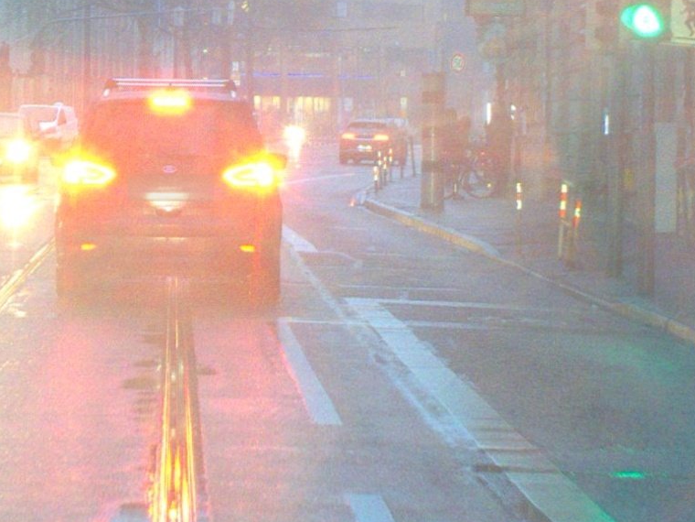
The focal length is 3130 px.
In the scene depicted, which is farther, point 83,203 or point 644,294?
point 644,294

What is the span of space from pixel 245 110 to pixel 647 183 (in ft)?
18.5

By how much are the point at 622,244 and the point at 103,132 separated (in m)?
6.28

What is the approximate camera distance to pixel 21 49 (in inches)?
957

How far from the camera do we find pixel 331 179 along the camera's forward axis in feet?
80.8

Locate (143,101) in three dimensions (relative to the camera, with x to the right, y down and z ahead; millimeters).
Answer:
(-1609, -1251, 24620)

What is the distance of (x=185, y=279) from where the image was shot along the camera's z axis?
24.6m

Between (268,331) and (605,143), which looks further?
(605,143)

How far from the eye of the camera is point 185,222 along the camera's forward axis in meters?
24.5

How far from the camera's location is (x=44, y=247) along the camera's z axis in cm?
2444

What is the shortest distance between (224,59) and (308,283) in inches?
73.3

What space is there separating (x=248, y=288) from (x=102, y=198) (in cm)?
134

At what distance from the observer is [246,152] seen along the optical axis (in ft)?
80.4

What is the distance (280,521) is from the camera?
12055 mm

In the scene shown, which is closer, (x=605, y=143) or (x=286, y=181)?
(x=286, y=181)

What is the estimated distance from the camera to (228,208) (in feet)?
80.6

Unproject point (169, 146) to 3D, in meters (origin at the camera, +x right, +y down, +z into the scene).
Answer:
(-1.39, -0.88, 24.51)

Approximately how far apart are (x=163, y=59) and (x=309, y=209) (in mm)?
1635

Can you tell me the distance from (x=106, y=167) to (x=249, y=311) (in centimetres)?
160

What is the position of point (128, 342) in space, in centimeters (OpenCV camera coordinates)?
(-145, 54, 2074)

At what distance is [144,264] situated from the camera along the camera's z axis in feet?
80.8
